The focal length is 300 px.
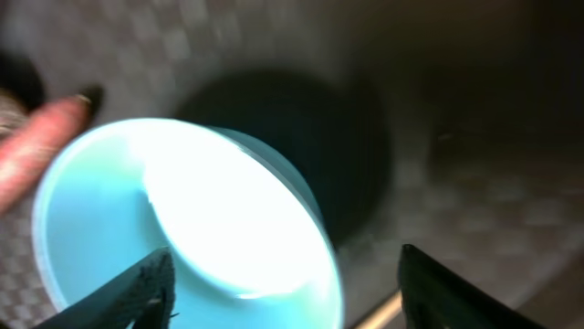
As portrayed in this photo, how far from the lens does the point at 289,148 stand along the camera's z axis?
5.38 inches

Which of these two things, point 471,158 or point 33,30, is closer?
point 471,158

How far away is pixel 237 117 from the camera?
0.138 metres

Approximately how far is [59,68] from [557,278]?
10.00 inches

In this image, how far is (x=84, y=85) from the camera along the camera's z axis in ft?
0.490

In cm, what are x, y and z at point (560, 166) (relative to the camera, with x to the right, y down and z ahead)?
(10.8, 0.2, 11.7)

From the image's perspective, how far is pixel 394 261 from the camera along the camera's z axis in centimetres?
14.1

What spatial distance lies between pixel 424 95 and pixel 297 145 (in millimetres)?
57

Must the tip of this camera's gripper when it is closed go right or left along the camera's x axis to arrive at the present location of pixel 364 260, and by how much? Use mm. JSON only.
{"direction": "right", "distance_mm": 37}

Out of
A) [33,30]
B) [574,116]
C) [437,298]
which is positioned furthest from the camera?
[33,30]

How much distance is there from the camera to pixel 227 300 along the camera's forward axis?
0.161 metres

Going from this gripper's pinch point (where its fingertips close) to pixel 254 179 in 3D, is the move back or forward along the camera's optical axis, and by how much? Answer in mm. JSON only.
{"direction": "forward", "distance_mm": 47}

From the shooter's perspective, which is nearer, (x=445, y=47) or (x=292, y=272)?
(x=445, y=47)

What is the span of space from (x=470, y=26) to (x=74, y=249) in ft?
0.608

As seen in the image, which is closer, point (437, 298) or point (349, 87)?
point (437, 298)

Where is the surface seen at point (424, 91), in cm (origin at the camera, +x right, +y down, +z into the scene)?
(5.5, -2.9, 12.0)

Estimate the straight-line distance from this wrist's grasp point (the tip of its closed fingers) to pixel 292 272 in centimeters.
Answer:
6.0

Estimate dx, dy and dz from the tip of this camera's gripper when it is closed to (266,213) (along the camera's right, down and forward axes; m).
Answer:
(-0.011, -0.010, 0.050)

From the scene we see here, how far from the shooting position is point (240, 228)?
15.1 centimetres

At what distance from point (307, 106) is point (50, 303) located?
0.216 m

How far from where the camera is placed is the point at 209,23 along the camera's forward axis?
129 mm

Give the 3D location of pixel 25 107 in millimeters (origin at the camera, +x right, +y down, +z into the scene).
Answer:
(-142, -30, 158)

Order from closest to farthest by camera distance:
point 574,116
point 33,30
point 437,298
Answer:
1. point 437,298
2. point 574,116
3. point 33,30

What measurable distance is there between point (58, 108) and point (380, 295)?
0.587 ft

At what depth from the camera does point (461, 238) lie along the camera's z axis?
13.2 centimetres

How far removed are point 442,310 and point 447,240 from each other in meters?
0.074

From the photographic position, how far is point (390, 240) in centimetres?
13.9
